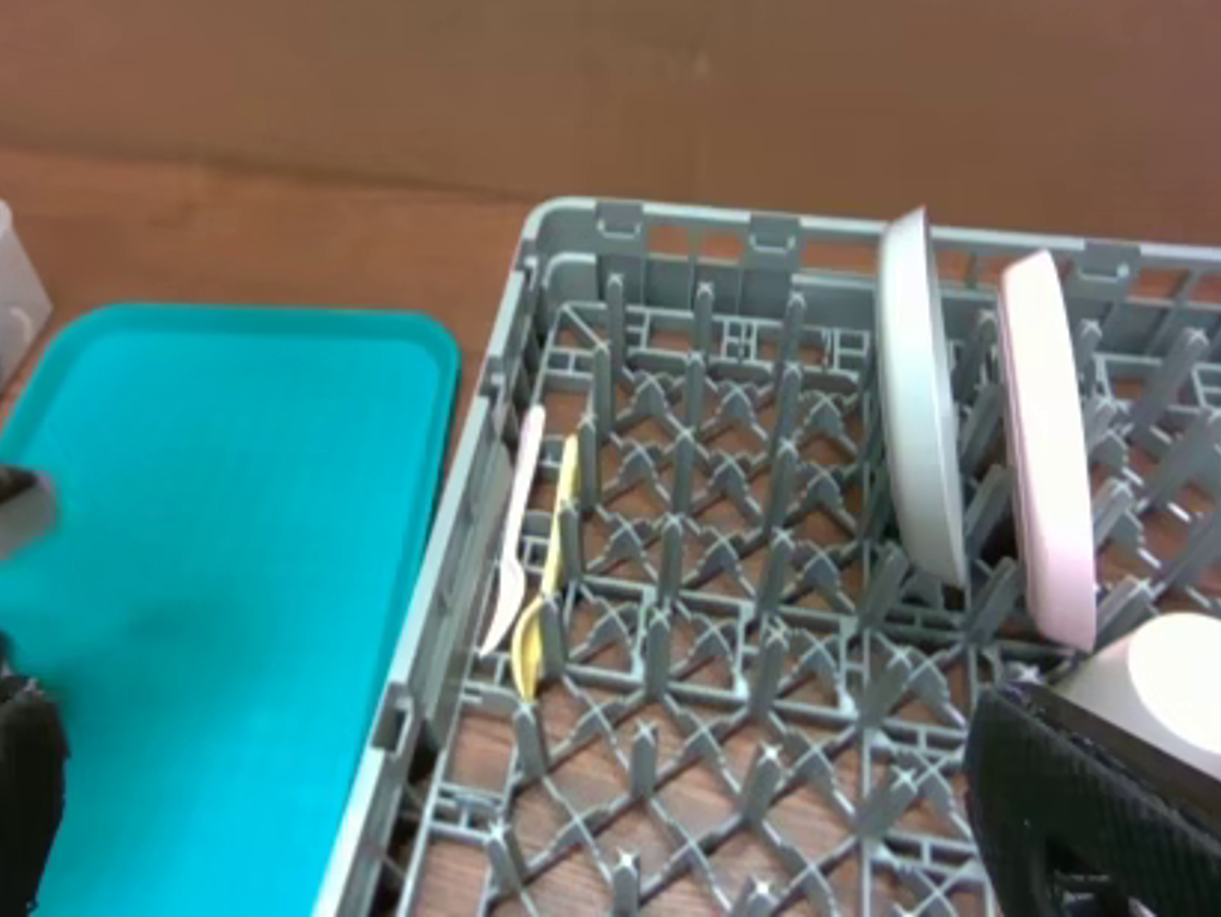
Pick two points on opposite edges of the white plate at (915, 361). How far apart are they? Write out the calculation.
Physical size ≈ 15.6 cm
Opposite edges: (896, 221), (938, 576)
Size in pixels = √((938 - 896)² + (576 - 221)²) = 357 px
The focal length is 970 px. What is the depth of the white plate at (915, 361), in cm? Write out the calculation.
Distance from the camera = focal length · physical size / size in pixels = 970 · 15.6 / 357 = 42.4 cm
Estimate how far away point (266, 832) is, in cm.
48.1
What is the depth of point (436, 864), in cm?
46.2
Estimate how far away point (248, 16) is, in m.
0.71
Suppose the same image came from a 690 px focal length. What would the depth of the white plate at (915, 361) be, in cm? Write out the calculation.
Distance from the camera = focal length · physical size / size in pixels = 690 · 15.6 / 357 = 30.2 cm
